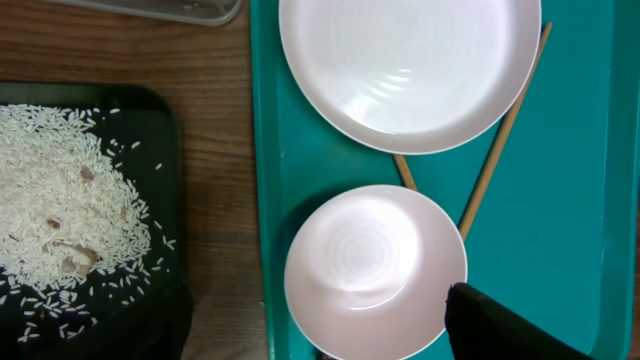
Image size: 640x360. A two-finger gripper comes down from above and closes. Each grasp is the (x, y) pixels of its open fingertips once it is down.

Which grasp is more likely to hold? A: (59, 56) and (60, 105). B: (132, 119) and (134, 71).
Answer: B

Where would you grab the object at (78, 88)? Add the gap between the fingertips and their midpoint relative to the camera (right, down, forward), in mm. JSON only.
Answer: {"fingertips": [[116, 133], [123, 55]], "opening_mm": 53, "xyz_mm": [-137, -59, 219]}

